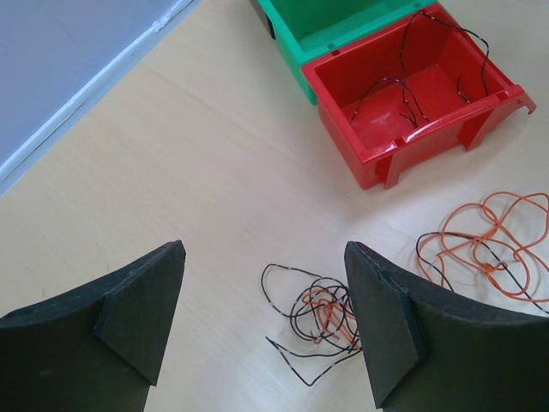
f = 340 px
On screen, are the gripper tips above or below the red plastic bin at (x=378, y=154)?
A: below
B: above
A
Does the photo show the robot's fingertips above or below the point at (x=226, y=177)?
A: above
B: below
B
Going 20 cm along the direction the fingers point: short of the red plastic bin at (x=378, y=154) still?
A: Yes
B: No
B
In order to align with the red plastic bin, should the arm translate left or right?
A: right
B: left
A
